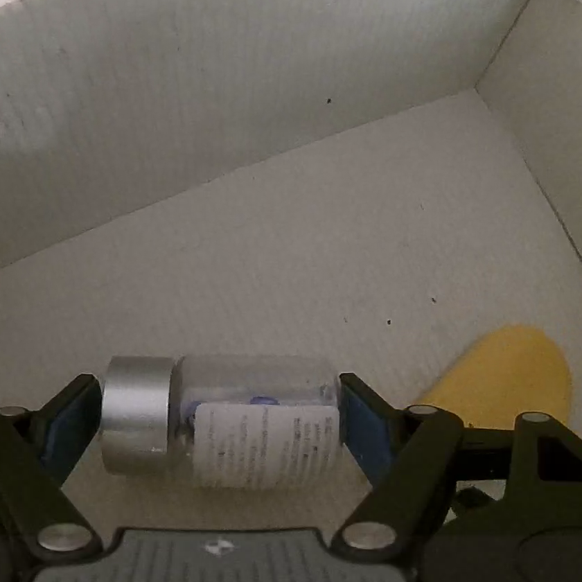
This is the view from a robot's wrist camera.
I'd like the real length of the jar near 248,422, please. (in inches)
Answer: 2.5 inches
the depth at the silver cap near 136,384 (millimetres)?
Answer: 132 millimetres
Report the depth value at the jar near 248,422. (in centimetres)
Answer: 13.3 centimetres
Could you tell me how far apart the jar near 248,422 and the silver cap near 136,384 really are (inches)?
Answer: 1.2 inches
